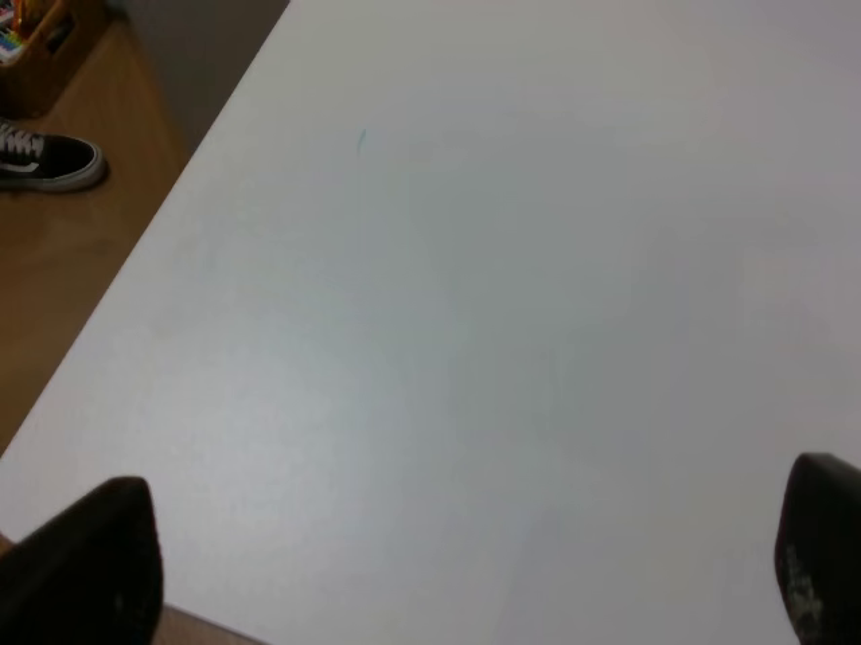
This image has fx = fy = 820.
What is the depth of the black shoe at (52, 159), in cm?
137.1
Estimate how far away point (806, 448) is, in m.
0.367
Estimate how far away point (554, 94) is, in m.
0.466
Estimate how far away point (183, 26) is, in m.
1.082
